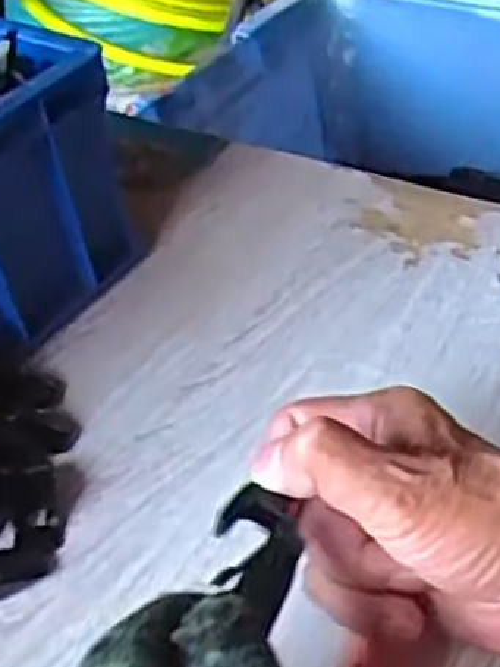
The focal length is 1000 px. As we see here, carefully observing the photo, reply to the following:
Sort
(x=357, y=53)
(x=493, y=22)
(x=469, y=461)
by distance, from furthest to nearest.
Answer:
(x=357, y=53) > (x=493, y=22) > (x=469, y=461)

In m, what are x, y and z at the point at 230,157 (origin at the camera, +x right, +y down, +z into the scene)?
(-0.011, -0.112, 0.640)

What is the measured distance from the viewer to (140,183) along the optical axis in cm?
62.2

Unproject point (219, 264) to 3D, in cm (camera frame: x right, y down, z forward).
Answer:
(-1.6, -3.9, 56.1)

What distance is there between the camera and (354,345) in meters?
0.498

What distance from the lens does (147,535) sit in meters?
0.431

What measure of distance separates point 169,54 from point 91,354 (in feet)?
5.168

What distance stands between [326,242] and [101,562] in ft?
0.728

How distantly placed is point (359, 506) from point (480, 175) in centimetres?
69.2

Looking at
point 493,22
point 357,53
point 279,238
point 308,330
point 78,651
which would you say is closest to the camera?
point 78,651

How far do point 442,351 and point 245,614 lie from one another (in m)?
0.218

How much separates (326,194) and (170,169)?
0.349ft

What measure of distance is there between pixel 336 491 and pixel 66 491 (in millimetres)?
172

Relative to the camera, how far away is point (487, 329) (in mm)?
489

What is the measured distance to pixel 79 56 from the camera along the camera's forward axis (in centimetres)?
48.5

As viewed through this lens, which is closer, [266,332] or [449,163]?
[266,332]

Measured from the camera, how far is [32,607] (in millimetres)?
415

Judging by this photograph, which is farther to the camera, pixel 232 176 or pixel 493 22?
pixel 493 22

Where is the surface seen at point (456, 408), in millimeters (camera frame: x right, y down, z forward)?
(94, 34, 451)

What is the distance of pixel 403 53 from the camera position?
91.8 cm

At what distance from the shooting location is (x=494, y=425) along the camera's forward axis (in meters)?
0.438

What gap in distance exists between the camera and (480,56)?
88.1 centimetres

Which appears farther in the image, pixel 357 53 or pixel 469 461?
pixel 357 53
